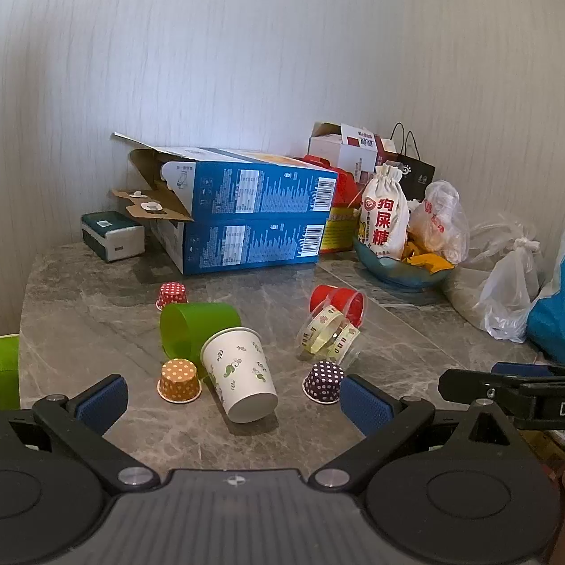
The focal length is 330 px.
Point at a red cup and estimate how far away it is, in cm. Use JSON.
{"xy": [348, 300], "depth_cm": 44.9}
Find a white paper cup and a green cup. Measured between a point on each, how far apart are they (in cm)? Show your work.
White paper cup: at (234, 360), depth: about 33.0 cm
Green cup: at (187, 326), depth: about 36.2 cm
Gap in the image plane: about 6.0 cm
Depth gap = 36.2 - 33.0 = 3.2 cm
Total distance = sqrt(gap in the image plane^2 + depth gap^2) = sqrt(6.0^2 + 3.2^2) = 6.8 cm
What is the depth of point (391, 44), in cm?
81.1
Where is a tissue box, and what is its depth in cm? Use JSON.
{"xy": [112, 235], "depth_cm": 60.3}
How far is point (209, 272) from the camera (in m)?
0.622
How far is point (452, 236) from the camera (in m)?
0.580
